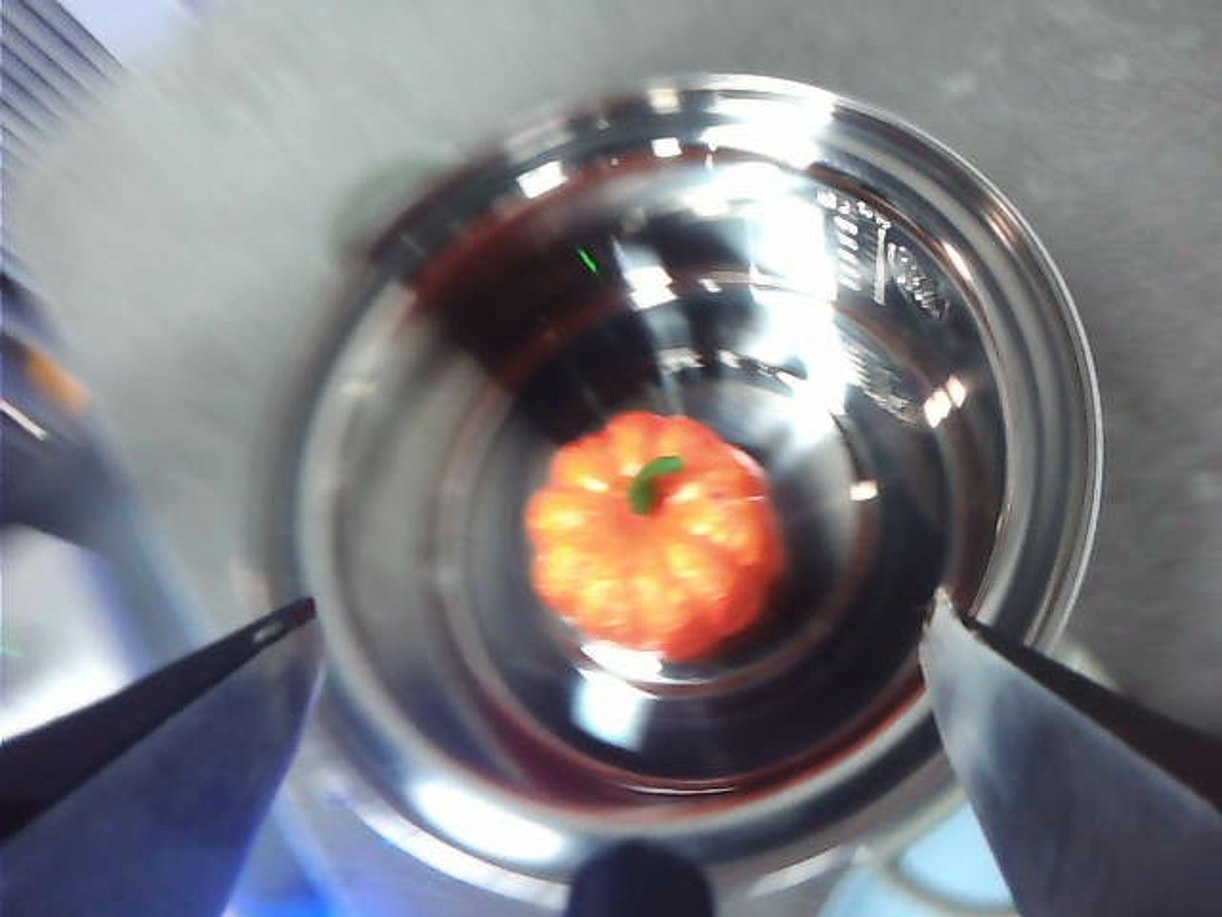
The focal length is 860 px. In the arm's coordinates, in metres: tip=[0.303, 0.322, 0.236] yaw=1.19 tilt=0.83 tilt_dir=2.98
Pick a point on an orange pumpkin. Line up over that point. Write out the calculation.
Orange pumpkin: pixel (653, 533)
Going straight down, the gripper lands at: (742, 751)
Error right in the picture ≈ -0.020 m
Error up in the picture ≈ 0.062 m
Picture right, in the arm's axes = (cos(yaw), sin(yaw)) = (cos(1.19), sin(1.19)) = (0.372, 0.928)
Picture up, in the arm's axes = (-sin(yaw), cos(yaw)) = (-0.928, 0.372)
Move = error right × picture right + error up × picture up = -0.020 × (0.372, 0.928) + 0.062 × (-0.928, 0.372) = (-0.065, 0.005) m
Target = tip + move = (0.303, 0.322) + (-0.065, 0.005) = (0.238, 0.327) m
Length of the move = √((-0.065)² + 0.005²) = 0.065 m
Lined up before moving (within 0.02 m)? 0.065 ≥ 0.02, so no
